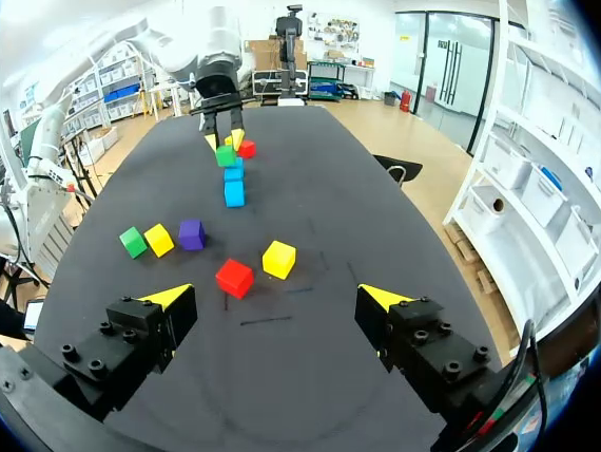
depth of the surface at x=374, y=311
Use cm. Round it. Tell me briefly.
Roughly 9 centimetres from the viewpoint.
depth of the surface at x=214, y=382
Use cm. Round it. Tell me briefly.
Roughly 17 centimetres from the viewpoint.
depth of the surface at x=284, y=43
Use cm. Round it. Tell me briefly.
Roughly 193 centimetres from the viewpoint.
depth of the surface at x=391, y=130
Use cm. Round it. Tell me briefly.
Roughly 285 centimetres from the viewpoint.
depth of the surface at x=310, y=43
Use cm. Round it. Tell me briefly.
Roughly 331 centimetres from the viewpoint.
